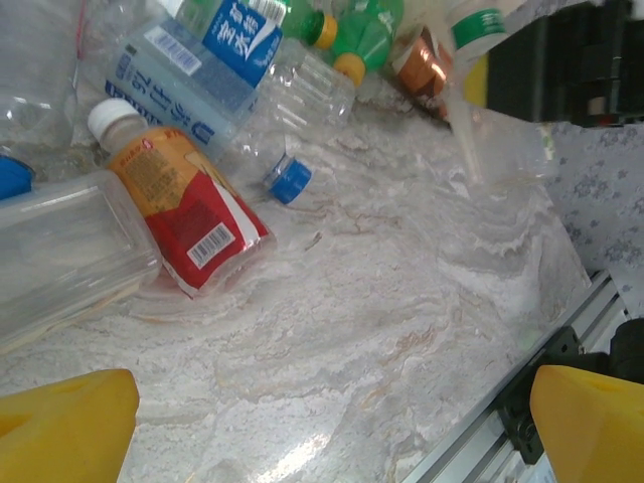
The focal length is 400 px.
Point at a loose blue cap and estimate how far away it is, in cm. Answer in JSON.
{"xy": [290, 180], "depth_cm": 28.3}
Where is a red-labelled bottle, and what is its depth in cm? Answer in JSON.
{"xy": [186, 211], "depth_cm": 20.9}
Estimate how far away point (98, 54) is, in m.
0.230
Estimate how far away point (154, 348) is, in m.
0.233
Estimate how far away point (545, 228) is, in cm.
57.1
